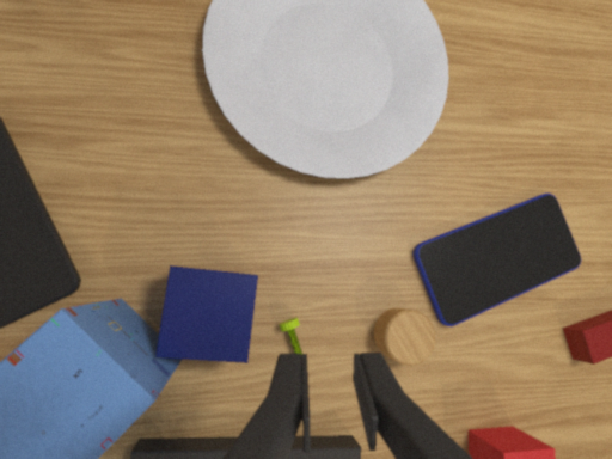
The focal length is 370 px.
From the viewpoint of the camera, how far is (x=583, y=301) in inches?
12.76

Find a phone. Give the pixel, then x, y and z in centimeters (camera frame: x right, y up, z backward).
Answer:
(496, 258), at (15.8, -2.4, -30.4)

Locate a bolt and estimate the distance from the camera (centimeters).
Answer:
(292, 332), 26.5 centimeters

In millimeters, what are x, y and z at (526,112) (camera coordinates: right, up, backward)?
(203, 107, -339)

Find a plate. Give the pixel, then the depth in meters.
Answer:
[328, 79], 0.301 meters

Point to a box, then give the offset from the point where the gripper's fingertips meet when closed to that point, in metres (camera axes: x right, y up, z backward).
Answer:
(79, 383), offset (-0.108, -0.026, -0.049)

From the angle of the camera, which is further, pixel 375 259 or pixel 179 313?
pixel 375 259

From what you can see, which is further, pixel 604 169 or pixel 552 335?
pixel 604 169

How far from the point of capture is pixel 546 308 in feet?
1.038

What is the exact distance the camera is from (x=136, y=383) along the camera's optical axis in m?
0.168

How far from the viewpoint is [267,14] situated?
29.6 centimetres

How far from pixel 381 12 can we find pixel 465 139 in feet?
0.427

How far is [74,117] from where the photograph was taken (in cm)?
26.5

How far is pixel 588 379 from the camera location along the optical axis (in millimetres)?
315

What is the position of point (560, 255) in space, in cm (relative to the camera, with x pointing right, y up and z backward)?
(21.8, -2.2, -31.6)

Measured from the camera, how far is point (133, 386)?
167 mm

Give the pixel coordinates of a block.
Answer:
(207,314)

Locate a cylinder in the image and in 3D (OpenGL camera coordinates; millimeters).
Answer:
[404,336], at (71, -77, -264)

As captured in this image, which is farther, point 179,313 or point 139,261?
point 139,261

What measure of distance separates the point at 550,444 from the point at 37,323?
399mm

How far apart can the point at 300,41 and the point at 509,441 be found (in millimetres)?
346

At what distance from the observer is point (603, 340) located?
0.299 m

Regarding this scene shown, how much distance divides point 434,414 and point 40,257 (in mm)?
305
